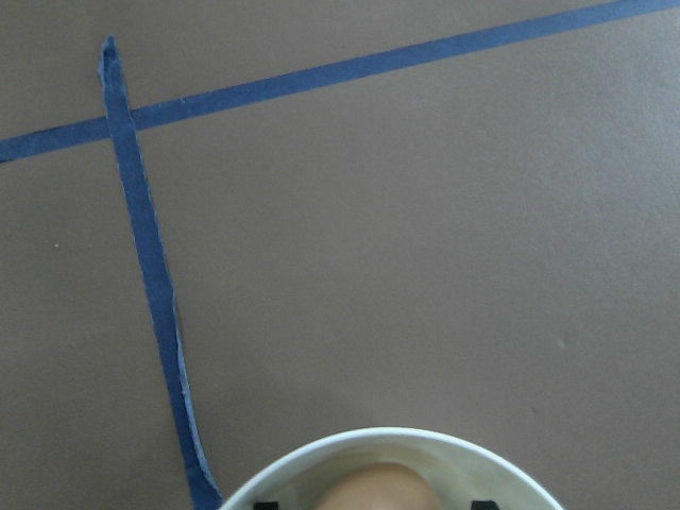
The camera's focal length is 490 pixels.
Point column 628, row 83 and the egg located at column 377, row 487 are 20.6 cm apart.
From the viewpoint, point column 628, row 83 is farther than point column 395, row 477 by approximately 7.2 cm.
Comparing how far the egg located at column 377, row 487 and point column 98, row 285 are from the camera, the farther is point column 98, row 285.
